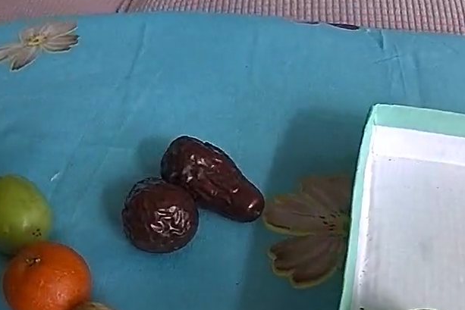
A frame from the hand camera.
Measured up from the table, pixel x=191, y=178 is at 1.8 cm.
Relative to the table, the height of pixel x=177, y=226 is 1.6 cm.
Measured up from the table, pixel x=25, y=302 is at 1.9 cm.
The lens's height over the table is 17.1 cm.
